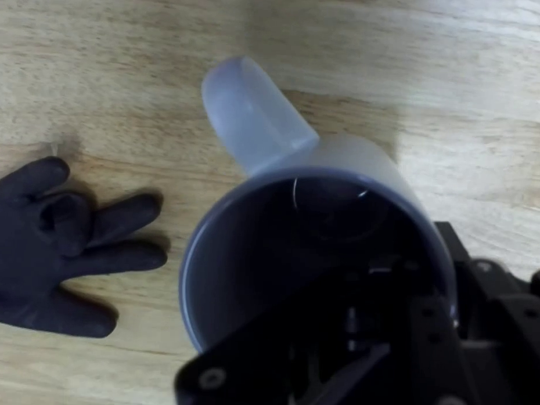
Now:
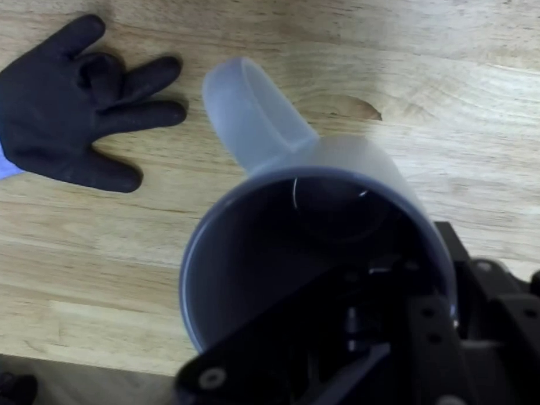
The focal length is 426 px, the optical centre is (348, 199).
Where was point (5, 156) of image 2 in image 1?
out of view
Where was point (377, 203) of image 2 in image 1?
moved
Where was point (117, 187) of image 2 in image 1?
[87, 332]
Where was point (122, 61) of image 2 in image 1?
[92, 197]
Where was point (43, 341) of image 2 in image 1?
out of view
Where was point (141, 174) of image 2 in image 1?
[116, 315]
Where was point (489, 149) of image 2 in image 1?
hidden
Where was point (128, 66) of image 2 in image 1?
[100, 201]
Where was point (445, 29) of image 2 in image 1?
[470, 168]
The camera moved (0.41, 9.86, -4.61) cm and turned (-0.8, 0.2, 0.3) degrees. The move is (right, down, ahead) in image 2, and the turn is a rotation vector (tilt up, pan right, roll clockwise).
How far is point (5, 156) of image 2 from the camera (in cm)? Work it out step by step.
Same point in image 1: out of view, so can't triangulate
Depth by eye: about 34.4 cm
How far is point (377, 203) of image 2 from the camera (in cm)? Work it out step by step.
Same point in image 1: it moved, so can't triangulate
Depth by eye: about 23.6 cm
